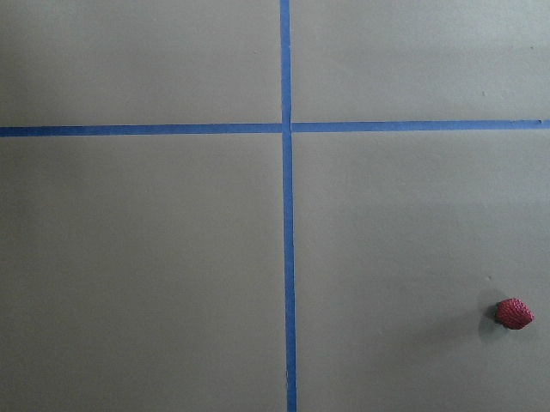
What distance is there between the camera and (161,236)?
1.332 feet

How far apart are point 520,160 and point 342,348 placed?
267 millimetres

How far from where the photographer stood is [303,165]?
1.343ft

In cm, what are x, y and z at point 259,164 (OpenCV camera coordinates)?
(-1.7, -4.5, 40.9)

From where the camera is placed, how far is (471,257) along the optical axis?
41.1 centimetres

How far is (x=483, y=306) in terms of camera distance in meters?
0.411

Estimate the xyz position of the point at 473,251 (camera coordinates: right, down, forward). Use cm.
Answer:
(20.5, 4.5, 41.2)

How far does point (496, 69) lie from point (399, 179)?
0.505 ft

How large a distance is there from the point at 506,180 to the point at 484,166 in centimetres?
2.8

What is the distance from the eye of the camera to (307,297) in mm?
408

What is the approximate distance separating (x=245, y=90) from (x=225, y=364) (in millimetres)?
280

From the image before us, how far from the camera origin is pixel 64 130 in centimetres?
40.5

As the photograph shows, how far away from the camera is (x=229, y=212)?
0.408 m

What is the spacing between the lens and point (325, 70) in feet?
1.349

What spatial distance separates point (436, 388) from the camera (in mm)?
409

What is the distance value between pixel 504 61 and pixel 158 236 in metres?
0.401

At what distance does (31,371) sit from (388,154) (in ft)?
1.392

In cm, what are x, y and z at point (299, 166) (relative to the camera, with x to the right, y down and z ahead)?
(2.5, -4.3, 40.9)
